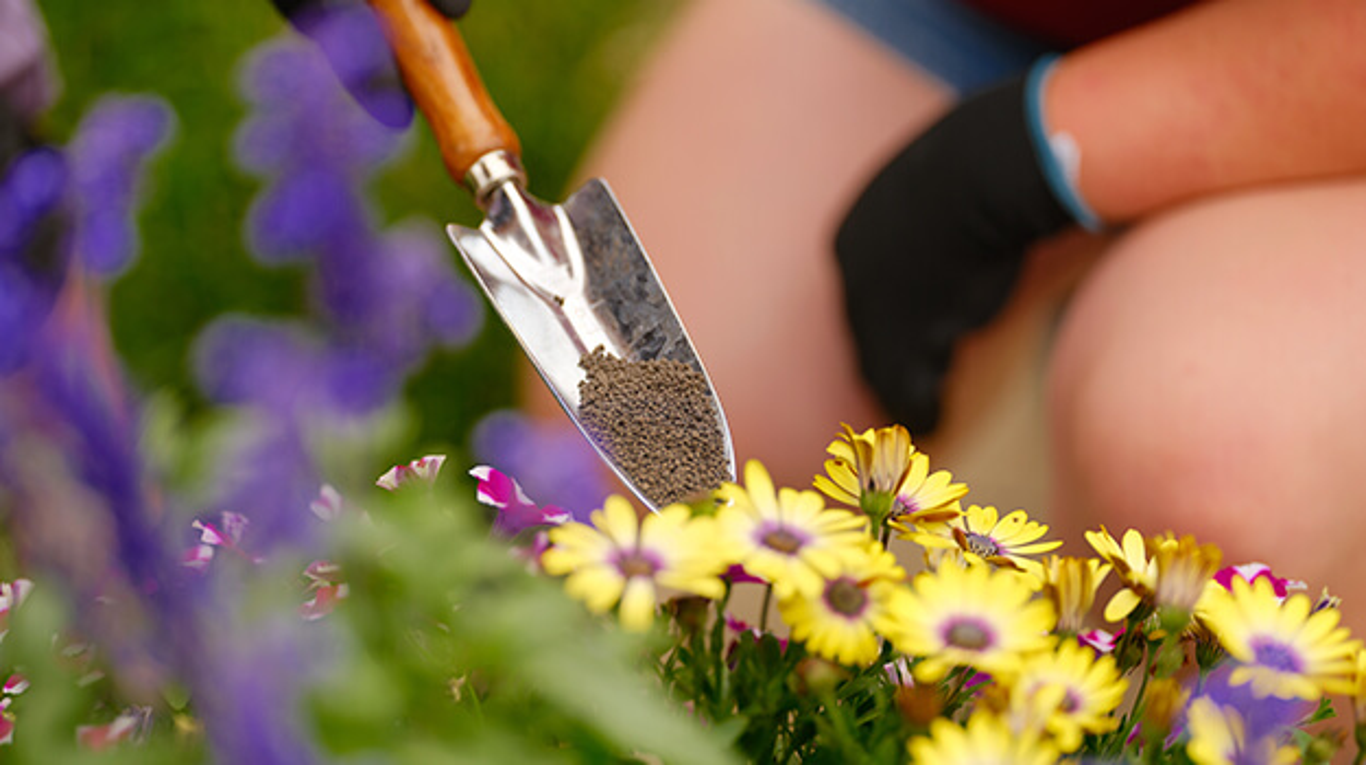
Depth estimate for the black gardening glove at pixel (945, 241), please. Along the camera's viewing axis, the black gardening glove at pixel (945, 241) is 883 mm out.
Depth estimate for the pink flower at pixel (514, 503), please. Along the camera's viewing axis, the pink flower at pixel (514, 503) is 532 mm out.
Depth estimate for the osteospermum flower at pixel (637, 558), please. Along the camera's viewing axis, the osteospermum flower at pixel (637, 558) is 476 mm out.
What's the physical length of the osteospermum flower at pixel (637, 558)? The true length of the osteospermum flower at pixel (637, 558), not its pixel size, is 50 mm.
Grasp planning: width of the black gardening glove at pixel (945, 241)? The estimated width of the black gardening glove at pixel (945, 241) is 89 mm.
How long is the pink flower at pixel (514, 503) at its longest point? Measured end to end, the pink flower at pixel (514, 503) is approximately 30 mm.
